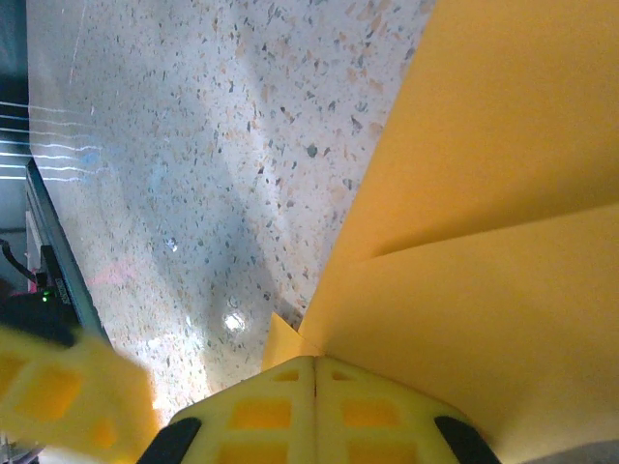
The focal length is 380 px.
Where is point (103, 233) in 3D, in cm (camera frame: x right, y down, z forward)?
(-14.1, -0.2, 25.6)

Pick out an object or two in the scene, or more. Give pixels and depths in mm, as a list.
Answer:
- sheet (503, 193): 63 mm

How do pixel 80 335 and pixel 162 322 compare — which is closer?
pixel 80 335

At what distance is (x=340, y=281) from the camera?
90mm

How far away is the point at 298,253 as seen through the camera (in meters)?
0.104

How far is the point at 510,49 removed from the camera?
0.197 feet

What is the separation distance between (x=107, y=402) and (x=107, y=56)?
0.704 ft

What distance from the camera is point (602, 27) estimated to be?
1.99 inches

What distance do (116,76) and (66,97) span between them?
0.150m

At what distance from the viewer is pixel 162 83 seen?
166 mm

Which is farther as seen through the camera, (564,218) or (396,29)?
(396,29)

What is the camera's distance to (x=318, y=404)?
0.220 feet

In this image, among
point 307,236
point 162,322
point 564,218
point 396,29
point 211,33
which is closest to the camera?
point 564,218

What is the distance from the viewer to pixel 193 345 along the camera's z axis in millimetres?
159

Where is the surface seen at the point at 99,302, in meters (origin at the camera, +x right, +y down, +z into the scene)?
(-0.159, 0.050, 0.281)

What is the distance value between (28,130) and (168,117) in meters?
0.536

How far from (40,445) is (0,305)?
0.037m

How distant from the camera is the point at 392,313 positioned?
7.8 cm
